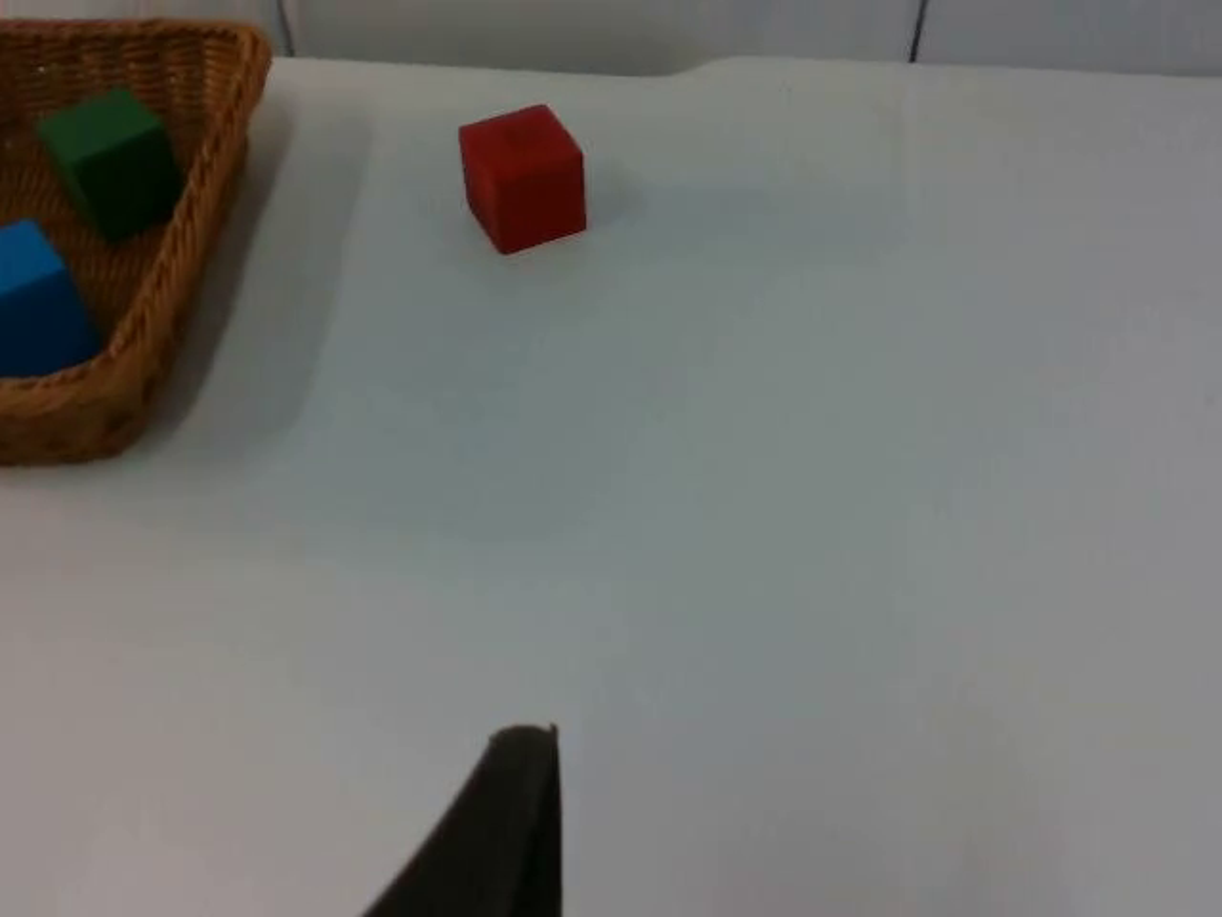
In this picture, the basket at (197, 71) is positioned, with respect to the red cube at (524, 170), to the left.
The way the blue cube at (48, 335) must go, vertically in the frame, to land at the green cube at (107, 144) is up.
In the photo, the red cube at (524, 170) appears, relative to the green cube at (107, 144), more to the right.
